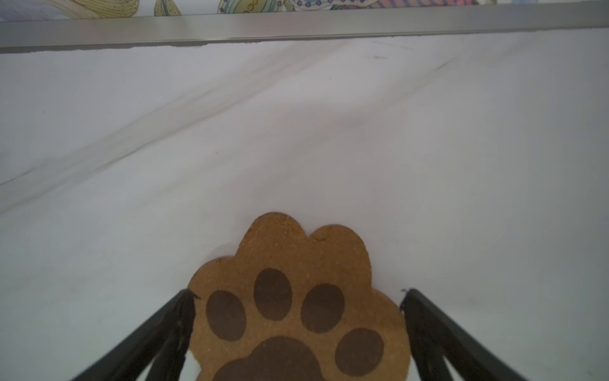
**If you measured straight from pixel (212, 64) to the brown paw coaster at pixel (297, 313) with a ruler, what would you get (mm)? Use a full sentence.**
distance from pixel (212, 64) to the brown paw coaster at pixel (297, 313) is roughly 150 millimetres

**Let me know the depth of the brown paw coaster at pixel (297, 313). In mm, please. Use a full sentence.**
The brown paw coaster at pixel (297, 313) lies at roughly 110 millimetres from the camera.

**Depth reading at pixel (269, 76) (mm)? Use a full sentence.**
The distance between the lens and pixel (269, 76) is 138 millimetres.

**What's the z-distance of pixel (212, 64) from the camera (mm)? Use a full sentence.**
From the lens, pixel (212, 64) is about 141 millimetres away.

